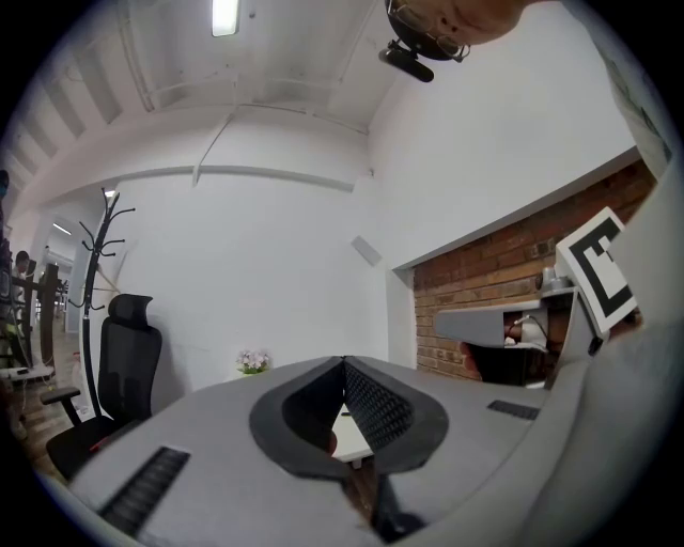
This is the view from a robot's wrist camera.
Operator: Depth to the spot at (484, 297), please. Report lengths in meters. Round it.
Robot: Estimated at 0.57 meters.
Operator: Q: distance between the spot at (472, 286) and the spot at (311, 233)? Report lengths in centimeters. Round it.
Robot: That's roughly 102 centimeters.
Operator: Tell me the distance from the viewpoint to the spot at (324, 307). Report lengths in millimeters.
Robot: About 1007 millimeters.
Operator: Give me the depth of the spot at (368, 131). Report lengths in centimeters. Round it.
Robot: It's roughly 156 centimeters from the lens.
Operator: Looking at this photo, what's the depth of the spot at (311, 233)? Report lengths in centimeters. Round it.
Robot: Looks like 112 centimeters.
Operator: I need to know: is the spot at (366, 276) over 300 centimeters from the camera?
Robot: No
